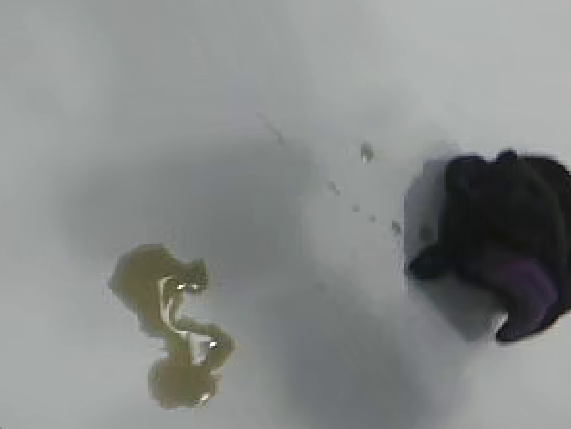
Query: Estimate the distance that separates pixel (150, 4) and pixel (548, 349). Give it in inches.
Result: 9.4in.
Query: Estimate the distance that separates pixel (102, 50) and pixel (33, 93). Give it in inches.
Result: 1.2in.
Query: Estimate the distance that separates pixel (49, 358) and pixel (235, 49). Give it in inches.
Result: 5.4in.
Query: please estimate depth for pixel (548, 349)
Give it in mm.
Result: 458mm.
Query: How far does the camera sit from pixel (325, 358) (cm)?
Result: 38.6cm.
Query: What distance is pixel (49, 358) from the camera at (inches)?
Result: 12.9in.
